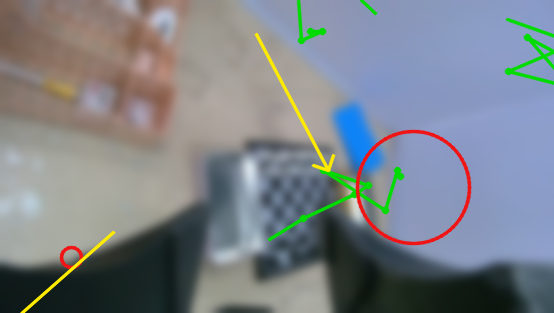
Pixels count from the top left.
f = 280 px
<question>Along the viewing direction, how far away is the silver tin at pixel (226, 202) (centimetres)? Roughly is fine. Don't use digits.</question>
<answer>fifty-four centimetres</answer>
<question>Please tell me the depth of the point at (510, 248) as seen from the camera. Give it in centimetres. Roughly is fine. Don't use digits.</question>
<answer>seventy-one centimetres</answer>
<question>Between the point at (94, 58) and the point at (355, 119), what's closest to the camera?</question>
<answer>the point at (94, 58)</answer>
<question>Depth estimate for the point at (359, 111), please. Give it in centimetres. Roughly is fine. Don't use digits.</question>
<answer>ninety-two centimetres</answer>
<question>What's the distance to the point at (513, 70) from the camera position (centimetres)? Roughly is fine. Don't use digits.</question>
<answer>seventy-four centimetres</answer>
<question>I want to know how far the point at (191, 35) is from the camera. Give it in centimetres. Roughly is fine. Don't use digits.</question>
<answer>fifty-six centimetres</answer>
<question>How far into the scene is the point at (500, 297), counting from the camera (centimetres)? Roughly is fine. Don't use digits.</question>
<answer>four centimetres</answer>
